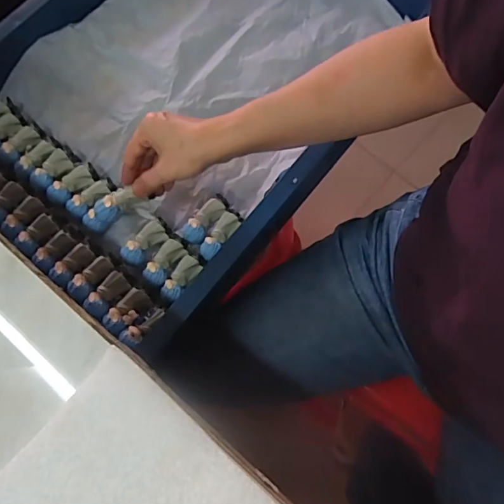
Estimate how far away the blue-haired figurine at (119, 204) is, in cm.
47.3
